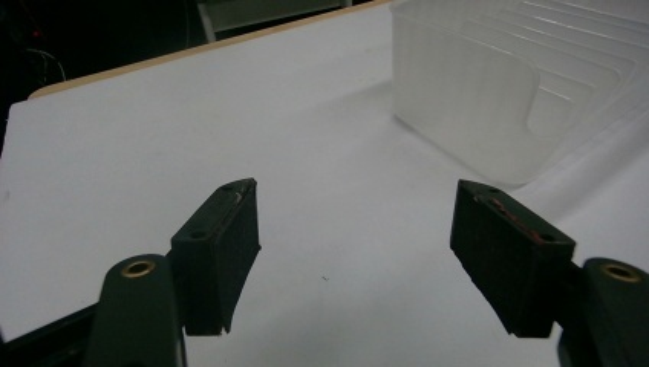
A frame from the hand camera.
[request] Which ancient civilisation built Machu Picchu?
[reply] The Inca
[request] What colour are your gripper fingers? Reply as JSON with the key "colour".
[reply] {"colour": "black"}
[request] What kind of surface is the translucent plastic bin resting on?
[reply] A white tabletop
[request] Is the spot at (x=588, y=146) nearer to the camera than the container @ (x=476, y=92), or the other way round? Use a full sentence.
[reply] Of the container @ (x=476, y=92) and the spot at (x=588, y=146), the shallower in depth is the container @ (x=476, y=92).
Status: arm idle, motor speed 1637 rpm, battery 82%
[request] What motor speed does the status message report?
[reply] 1637 rpm
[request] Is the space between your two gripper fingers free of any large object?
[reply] Yes, there is no large object between the fingers.
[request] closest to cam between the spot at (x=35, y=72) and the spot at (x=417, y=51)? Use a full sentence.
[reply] In the depth comparison of the spot at (x=35, y=72) and the spot at (x=417, y=51), the closer one is the spot at (x=417, y=51).
